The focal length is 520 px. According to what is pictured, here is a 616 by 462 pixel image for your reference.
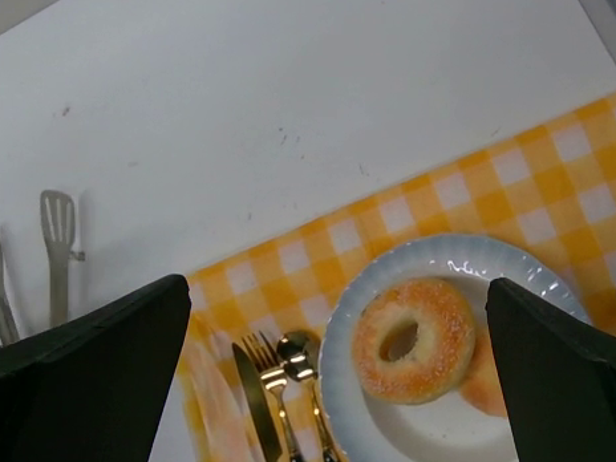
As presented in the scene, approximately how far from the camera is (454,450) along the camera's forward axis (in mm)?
391

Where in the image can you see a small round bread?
(494, 389)

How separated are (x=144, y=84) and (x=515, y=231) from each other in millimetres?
416

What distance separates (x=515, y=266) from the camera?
37.8 cm

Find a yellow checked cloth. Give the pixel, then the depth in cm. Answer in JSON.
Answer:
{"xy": [359, 239], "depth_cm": 44.2}

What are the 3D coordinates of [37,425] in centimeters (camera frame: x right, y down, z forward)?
(-4.3, 3.1, 8.8)

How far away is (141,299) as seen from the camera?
0.127m

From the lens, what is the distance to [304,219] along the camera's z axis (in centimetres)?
48.4

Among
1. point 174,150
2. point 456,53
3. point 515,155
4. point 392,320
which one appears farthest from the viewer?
point 174,150

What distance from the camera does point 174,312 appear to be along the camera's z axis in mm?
144

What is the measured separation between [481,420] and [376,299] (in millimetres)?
126

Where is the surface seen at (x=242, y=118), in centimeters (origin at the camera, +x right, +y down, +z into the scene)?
(-6.5, -11.2, 52.6)

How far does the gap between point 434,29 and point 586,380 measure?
17.79 inches

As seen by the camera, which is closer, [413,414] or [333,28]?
[413,414]

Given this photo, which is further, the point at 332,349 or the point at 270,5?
the point at 270,5

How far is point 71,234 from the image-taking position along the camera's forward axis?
57.5 cm

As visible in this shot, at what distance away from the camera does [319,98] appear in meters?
0.500

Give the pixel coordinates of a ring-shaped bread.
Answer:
[418,339]

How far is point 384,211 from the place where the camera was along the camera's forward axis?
439mm

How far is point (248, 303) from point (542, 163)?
0.893 ft
